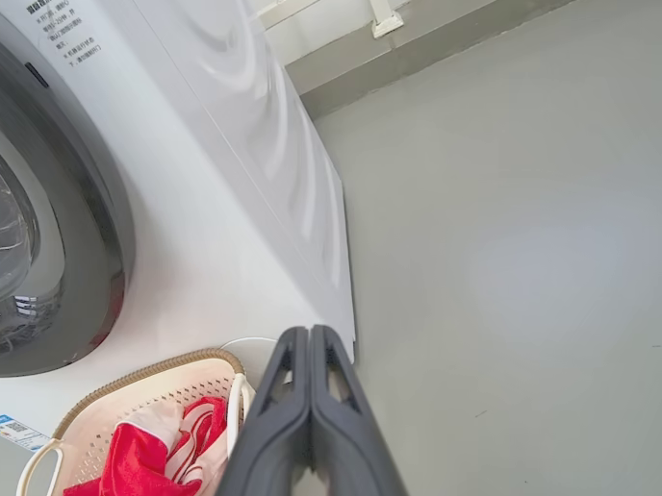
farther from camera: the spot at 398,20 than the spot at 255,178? yes
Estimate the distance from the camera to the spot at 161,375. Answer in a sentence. The camera is 59.5 cm from the spot at 161,375.
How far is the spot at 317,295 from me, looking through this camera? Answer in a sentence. I'd say 57.7 cm.
